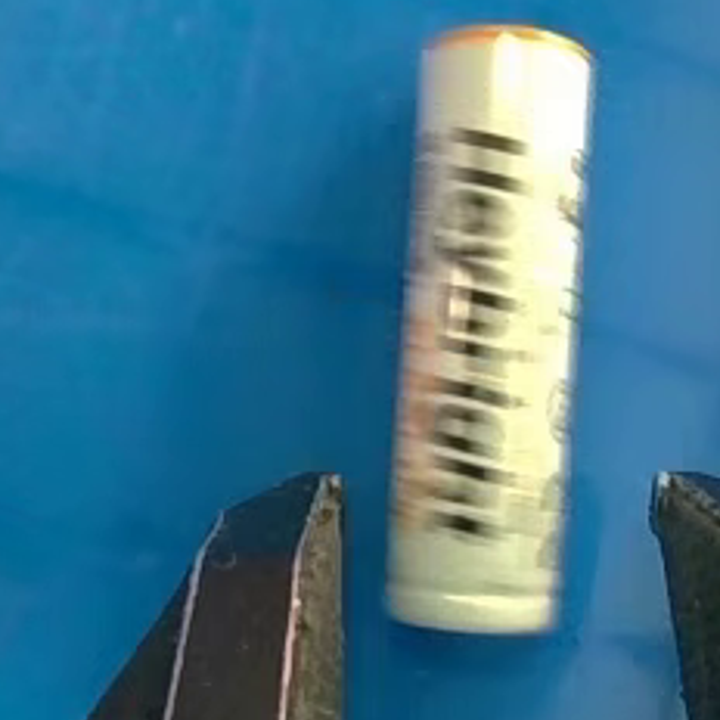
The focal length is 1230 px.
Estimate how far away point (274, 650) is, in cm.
7.2
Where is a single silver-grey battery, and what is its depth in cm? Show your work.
Location: (488, 339)
Edge pixels: (469, 631), (509, 27)
Size in the image = √((509 − 469)² + (631 − 27)²) = 605 px
True size ≈ 5.3 cm
Depth = focal length × true size / size in the image = 1230 × 5.3 / 605 = 10.8 cm
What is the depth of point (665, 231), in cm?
12.2
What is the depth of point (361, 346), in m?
0.114
